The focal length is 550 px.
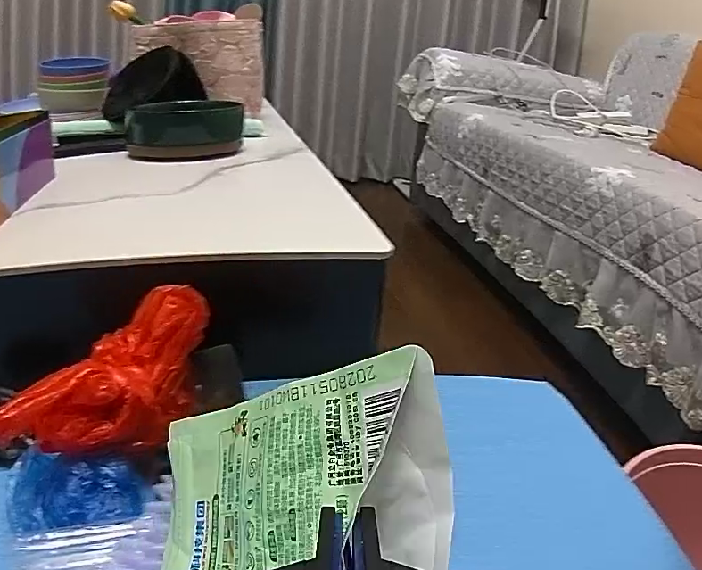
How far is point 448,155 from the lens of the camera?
4.986 feet

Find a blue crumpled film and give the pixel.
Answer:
(73,487)

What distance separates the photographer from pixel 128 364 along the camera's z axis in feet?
0.909

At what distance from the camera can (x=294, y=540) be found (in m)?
0.119

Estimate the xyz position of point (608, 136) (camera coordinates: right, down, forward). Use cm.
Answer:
(75.1, -46.6, 146.7)

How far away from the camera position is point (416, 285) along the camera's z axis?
1.359 m

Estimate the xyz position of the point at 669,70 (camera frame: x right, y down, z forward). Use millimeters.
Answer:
(1005, -742, 1467)

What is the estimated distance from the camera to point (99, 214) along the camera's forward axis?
1.305 feet

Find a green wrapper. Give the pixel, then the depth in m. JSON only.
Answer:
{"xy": [296, 465], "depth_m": 0.132}

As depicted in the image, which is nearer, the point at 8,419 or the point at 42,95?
the point at 8,419

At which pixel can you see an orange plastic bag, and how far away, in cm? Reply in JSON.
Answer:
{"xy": [118, 384], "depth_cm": 25.8}

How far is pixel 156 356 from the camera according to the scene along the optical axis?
28.4 centimetres

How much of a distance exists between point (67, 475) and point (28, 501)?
29 millimetres

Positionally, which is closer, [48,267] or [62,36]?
[48,267]

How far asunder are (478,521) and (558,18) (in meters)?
2.284

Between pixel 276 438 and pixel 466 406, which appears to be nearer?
pixel 276 438

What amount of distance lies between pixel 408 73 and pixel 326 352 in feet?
5.292

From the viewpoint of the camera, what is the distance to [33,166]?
44.9cm

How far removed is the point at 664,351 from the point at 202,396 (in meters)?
0.689

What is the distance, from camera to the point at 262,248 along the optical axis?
0.342 metres
